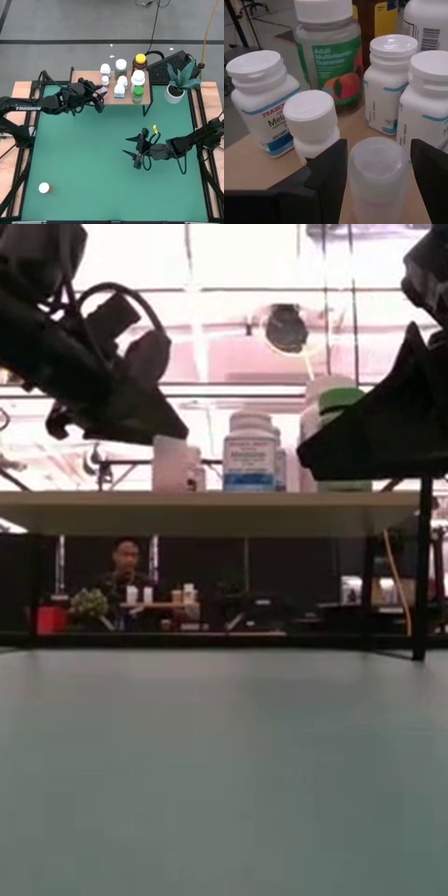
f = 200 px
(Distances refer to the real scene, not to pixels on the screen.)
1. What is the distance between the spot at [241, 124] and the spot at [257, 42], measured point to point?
around 1.70 meters
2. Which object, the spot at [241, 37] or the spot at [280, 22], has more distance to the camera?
the spot at [280, 22]
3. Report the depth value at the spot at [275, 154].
around 0.18 meters
